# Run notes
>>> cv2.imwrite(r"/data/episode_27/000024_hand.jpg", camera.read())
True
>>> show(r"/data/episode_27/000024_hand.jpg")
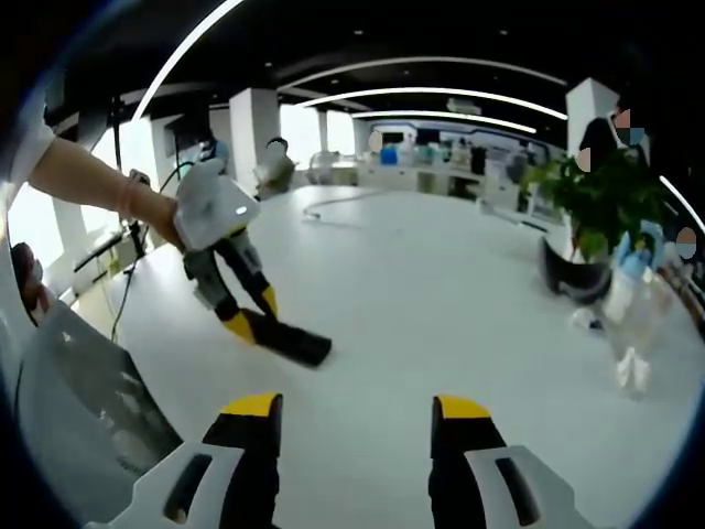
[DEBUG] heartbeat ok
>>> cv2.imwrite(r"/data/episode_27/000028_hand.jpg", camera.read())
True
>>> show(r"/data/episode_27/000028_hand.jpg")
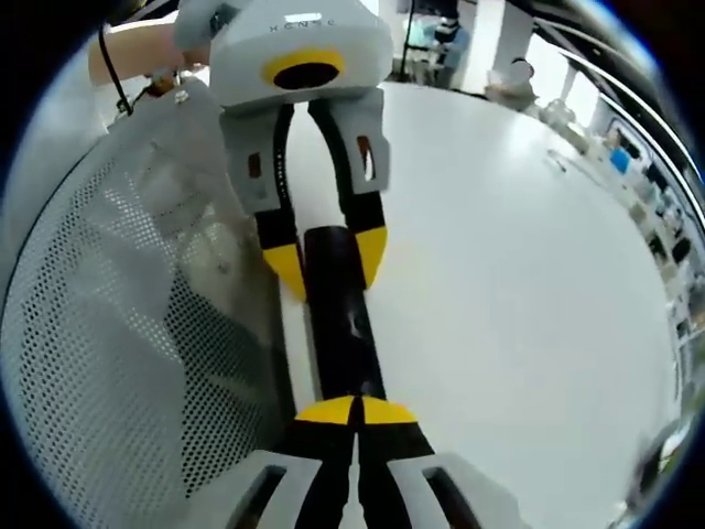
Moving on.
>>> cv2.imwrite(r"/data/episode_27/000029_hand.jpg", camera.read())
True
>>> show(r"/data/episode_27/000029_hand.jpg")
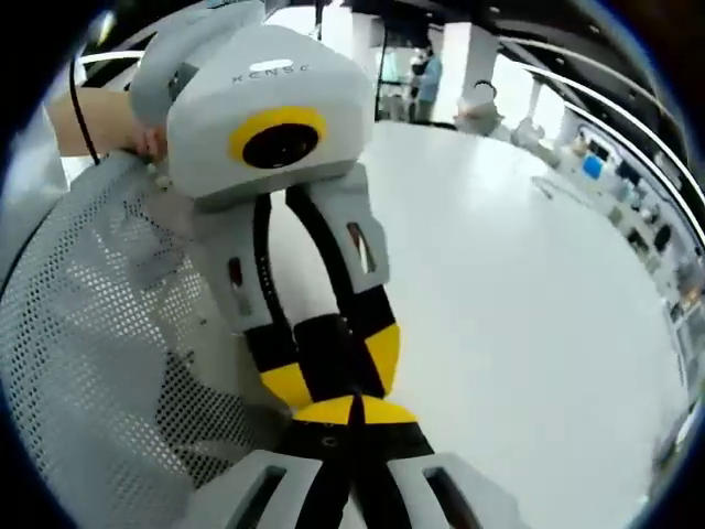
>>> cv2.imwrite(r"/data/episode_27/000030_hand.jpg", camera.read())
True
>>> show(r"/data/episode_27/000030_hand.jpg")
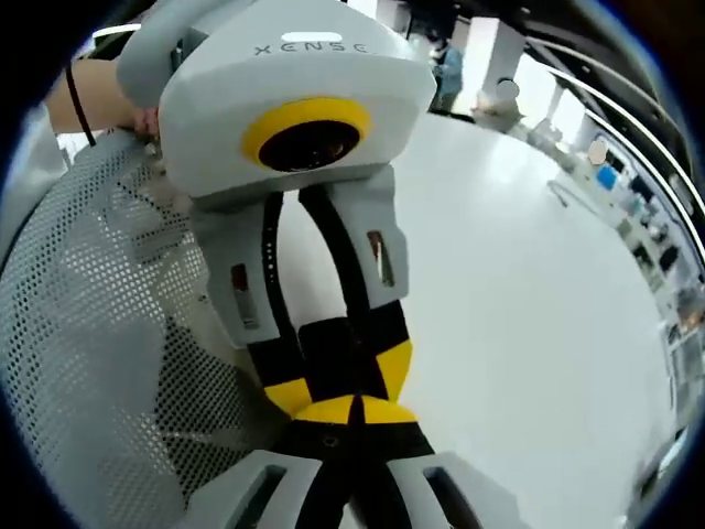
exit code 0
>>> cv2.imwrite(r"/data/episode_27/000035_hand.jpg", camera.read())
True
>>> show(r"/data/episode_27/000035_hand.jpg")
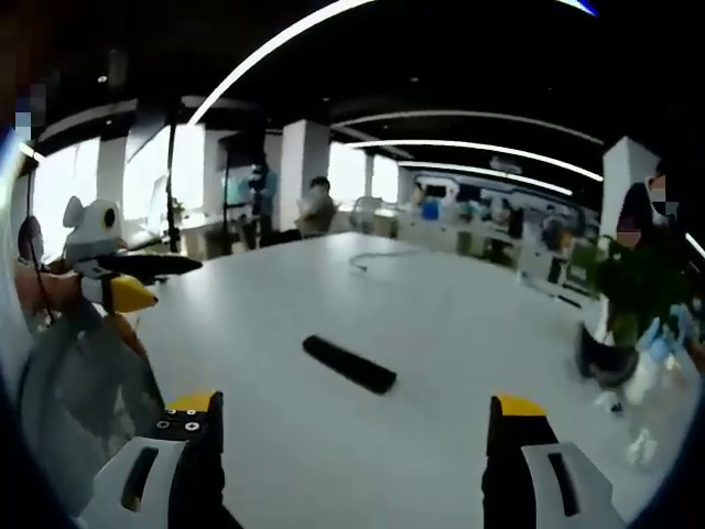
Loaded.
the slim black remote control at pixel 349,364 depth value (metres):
0.30
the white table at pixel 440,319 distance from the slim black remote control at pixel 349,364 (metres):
0.24
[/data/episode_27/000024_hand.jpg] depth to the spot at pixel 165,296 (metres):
0.35
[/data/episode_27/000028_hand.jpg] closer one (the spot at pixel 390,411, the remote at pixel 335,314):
spot at pixel 390,411
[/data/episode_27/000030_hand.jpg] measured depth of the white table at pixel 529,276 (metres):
0.21
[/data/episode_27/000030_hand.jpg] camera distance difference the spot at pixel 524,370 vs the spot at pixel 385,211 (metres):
0.06
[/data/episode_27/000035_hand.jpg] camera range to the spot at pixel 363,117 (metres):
3.13
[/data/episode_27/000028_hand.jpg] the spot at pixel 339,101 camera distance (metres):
0.09
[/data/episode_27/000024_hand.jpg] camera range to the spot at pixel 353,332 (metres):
0.28
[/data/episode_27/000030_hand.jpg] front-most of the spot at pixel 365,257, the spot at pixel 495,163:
spot at pixel 365,257
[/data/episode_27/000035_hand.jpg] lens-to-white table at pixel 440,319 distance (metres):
0.45
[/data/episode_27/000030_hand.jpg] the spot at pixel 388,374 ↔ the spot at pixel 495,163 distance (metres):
0.54
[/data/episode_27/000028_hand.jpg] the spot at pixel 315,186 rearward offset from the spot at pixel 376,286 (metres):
0.05
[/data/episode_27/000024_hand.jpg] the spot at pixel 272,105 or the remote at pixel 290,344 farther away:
spot at pixel 272,105
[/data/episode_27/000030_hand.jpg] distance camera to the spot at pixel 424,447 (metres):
0.06
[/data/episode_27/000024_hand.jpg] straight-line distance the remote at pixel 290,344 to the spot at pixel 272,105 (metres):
4.05
